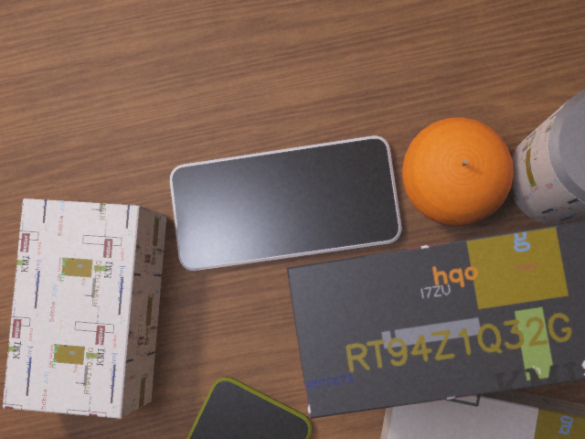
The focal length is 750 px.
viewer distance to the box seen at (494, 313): 287 mm
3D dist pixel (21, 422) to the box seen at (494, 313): 369 mm
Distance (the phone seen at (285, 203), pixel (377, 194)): 62 mm
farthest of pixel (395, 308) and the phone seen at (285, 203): the phone seen at (285, 203)
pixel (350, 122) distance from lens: 517 mm
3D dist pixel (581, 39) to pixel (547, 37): 23 mm
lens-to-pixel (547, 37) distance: 509 mm
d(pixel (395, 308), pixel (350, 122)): 248 mm
